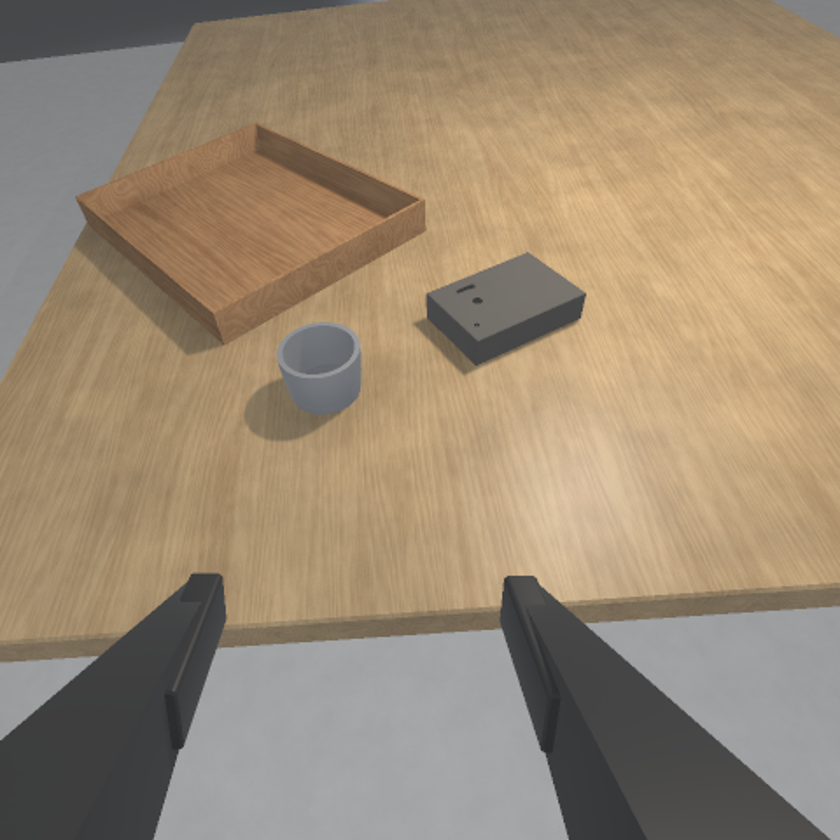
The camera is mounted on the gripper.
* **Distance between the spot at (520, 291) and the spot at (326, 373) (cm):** 18.4 centimeters
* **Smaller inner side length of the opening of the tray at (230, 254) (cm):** 23.7 centimeters
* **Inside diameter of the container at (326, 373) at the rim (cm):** 5.4 centimeters
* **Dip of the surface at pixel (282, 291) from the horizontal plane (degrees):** 90 deg
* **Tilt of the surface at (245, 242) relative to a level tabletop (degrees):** 0 deg
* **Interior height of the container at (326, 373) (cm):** 3.8 centimeters
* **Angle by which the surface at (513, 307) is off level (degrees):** 0 deg
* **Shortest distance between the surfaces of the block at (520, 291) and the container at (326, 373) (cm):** 8.2 centimeters
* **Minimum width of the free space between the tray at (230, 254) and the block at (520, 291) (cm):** 10.1 centimeters
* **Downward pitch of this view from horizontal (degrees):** 48 deg
